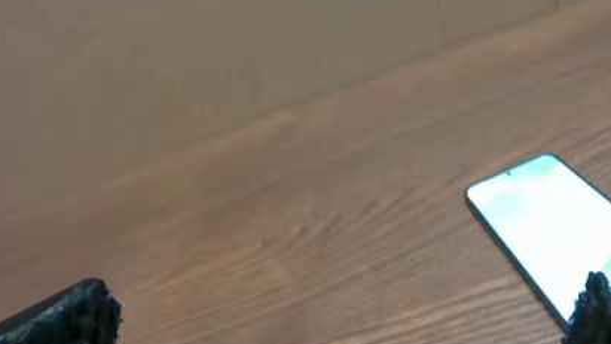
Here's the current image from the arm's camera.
end effector to the phone @ x=567, y=236 axial: 17.0 cm
lateral correction for the phone @ x=567, y=236: right by 13.4 cm
